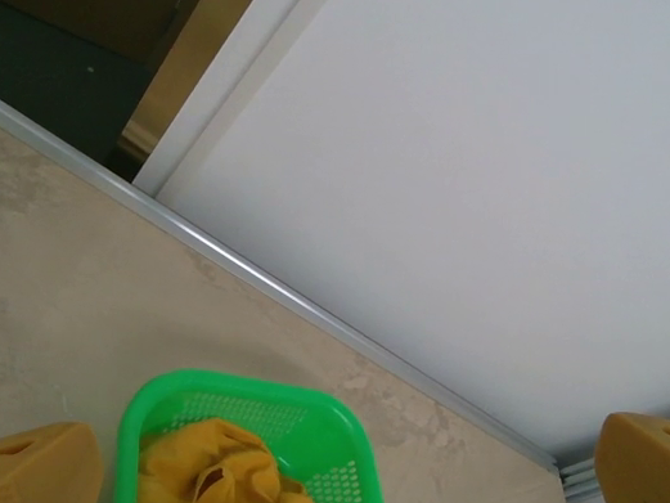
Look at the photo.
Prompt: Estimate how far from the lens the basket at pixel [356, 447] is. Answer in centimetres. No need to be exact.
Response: About 52 centimetres.

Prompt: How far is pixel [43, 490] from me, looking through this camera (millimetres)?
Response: About 79 millimetres.

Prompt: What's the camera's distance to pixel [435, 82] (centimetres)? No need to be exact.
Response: About 59 centimetres.

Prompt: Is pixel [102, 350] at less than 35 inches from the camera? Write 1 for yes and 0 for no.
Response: 1

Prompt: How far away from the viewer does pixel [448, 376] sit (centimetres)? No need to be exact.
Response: About 93 centimetres.

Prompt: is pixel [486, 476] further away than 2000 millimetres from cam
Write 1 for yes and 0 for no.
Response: 0

